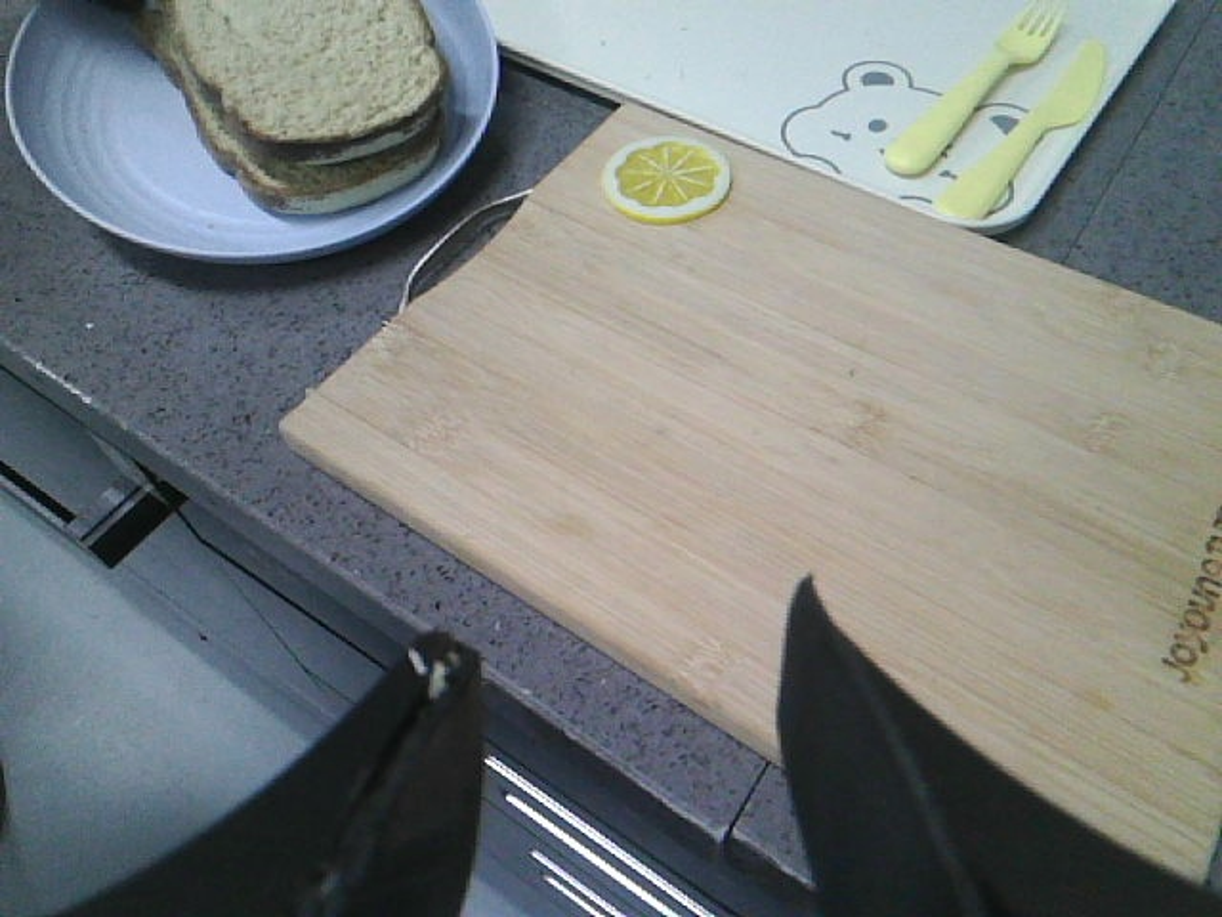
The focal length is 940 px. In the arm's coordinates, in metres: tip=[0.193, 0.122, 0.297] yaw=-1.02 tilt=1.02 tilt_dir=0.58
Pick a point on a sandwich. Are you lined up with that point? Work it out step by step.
Sandwich: pixel (312, 94)
Going straight down, the gripper lands: below the image
Error right in the image ≈ -0.138 m
Error up in the image ≈ 0.329 m
Image right, in the arm's axes = (cos(yaw), sin(yaw)) = (cos(-1.02), sin(-1.02)) = (0.523, -0.852)
Image up, in the arm's axes = (-sin(yaw), cos(yaw)) = (0.852, 0.523)
Move = error right * image right + error up * image up = -0.138 * (0.523, -0.852) + 0.329 * (0.852, 0.523) = (0.208, 0.290) m
Target = tip + move = (0.193, 0.122) + (0.208, 0.290) = (0.401, 0.412) m
Distance to move = sqrt(0.208^2 + 0.290^2) = 0.357 m
Lined up (within 0.02 m)? 0.357 >= 0.02, so no
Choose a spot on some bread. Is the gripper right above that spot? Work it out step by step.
Bread: pixel (287, 186)
Going straight down, the gripper lands: below the image
Error right in the image ≈ -0.155 m
Error up in the image ≈ 0.306 m
Image right, in the arm's axes = (cos(yaw), sin(yaw)) = (cos(-1.02), sin(-1.02)) = (0.523, -0.852)
Image up, in the arm's axes = (-sin(yaw), cos(yaw)) = (0.852, 0.523)
Move = error right * image right + error up * image up = -0.155 * (0.523, -0.852) + 0.306 * (0.852, 0.523) = (0.180, 0.292) m
Target = tip + move = (0.193, 0.122) + (0.180, 0.292) = (0.373, 0.414) m
Distance to move = sqrt(0.180^2 + 0.292^2) = 0.343 m
Lined up (within 0.02 m)? 0.343 >= 0.02, so no
